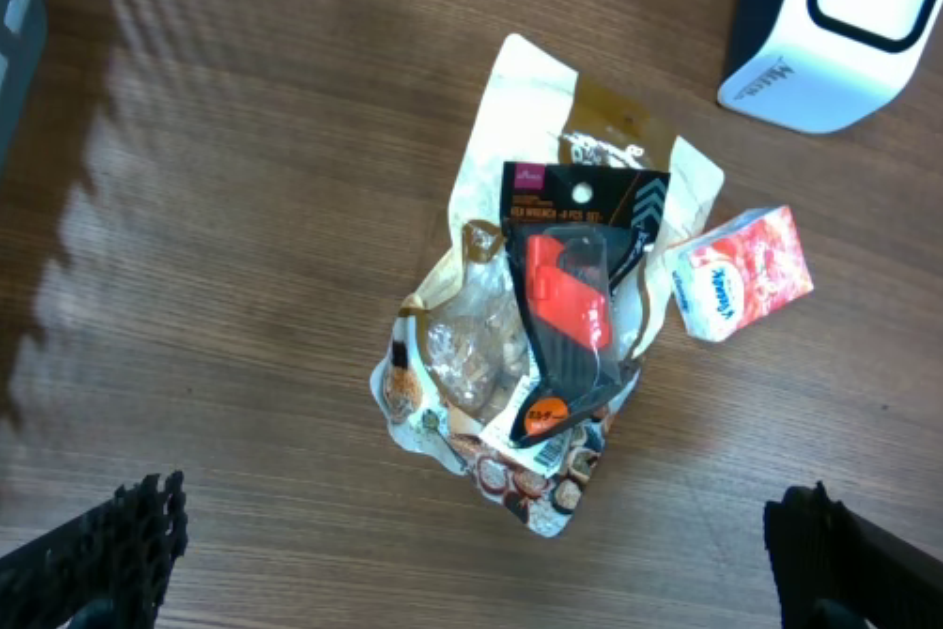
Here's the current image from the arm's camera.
the crinkled snack bag at <459, 374> how wide
12.4 cm
Could you tell me how long the crinkled snack bag at <459, 374> is in the real world?
21.3 cm
